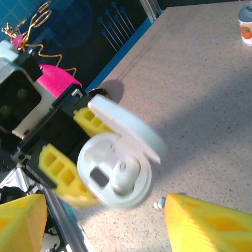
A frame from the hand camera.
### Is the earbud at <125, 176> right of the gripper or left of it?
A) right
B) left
A

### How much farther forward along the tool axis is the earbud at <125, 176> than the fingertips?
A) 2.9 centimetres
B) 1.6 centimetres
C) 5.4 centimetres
A

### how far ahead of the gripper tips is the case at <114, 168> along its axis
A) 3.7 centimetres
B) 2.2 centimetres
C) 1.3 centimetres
A

